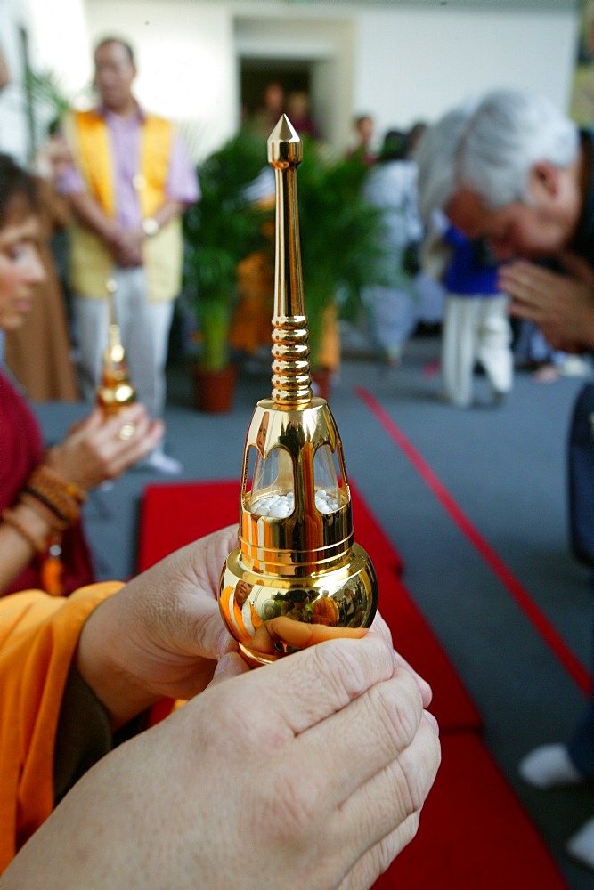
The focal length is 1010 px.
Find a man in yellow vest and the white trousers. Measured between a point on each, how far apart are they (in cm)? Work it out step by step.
Man in yellow vest: at (126, 230), depth ≈ 439.3 cm
White trousers: at (134, 334), depth ≈ 381.6 cm
Offset across the image ≈ 52.9 cm
Depth offset = 439.3 − 381.6 = 57.7 cm
Total distance = √(offset across the image² + depth offset²) = √(52.9² + 57.7²) = 78.3 cm
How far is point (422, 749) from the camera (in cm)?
128.7
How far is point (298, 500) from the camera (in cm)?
123.3
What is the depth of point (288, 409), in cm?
122.8
